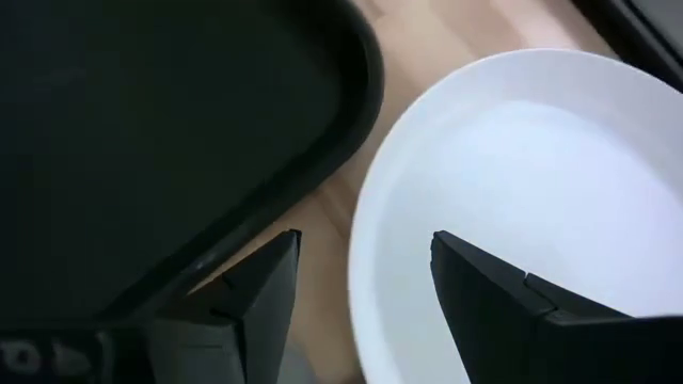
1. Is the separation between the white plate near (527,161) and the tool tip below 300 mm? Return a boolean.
true
